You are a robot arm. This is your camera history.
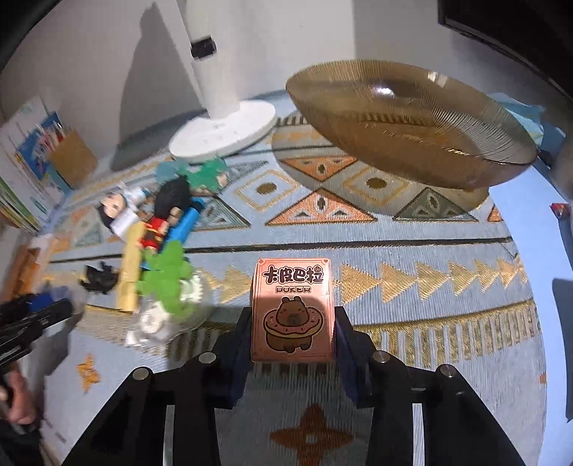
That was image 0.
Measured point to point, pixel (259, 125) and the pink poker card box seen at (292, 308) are 23 cm apart.
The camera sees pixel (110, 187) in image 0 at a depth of 30 cm.
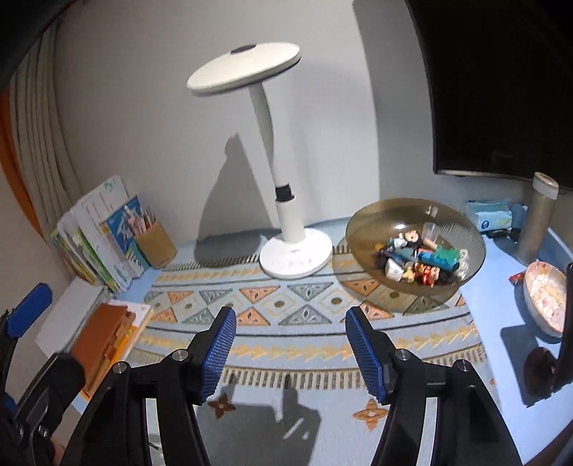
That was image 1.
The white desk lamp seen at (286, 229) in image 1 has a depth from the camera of 47 cm.
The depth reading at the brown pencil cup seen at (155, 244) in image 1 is 53 cm.
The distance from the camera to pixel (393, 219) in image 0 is 17 cm.
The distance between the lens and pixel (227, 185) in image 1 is 51 cm.
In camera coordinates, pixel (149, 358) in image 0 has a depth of 13 cm.
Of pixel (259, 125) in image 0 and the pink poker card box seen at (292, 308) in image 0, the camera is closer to the pink poker card box seen at (292, 308) in image 0.
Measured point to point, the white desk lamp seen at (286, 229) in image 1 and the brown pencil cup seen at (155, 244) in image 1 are 37 cm apart.
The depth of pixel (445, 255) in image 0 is 14 cm.
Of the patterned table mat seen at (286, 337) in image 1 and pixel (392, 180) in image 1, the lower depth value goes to the patterned table mat seen at (286, 337) in image 1.
